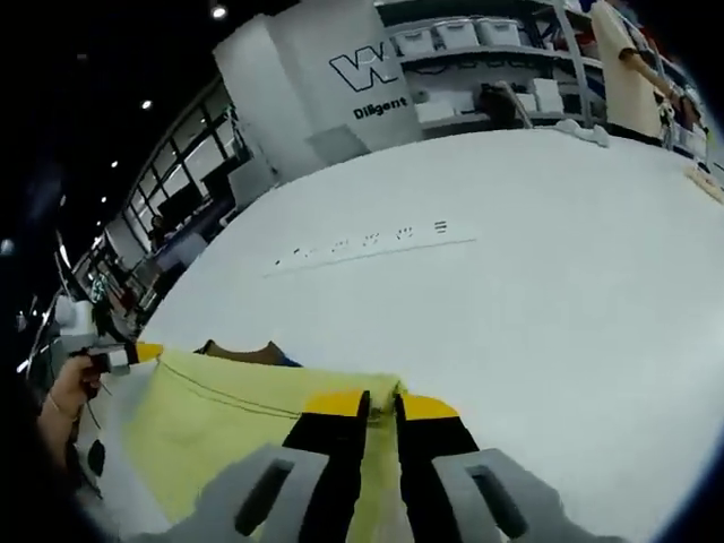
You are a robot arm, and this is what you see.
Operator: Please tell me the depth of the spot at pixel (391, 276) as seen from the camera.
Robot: 22 centimeters
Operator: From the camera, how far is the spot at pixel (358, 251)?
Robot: 27 centimeters
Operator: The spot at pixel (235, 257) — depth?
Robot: 42 centimeters
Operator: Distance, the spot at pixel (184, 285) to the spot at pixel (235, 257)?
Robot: 20 centimeters
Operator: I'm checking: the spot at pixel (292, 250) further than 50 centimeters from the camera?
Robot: no
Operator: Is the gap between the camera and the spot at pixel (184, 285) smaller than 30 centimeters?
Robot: no
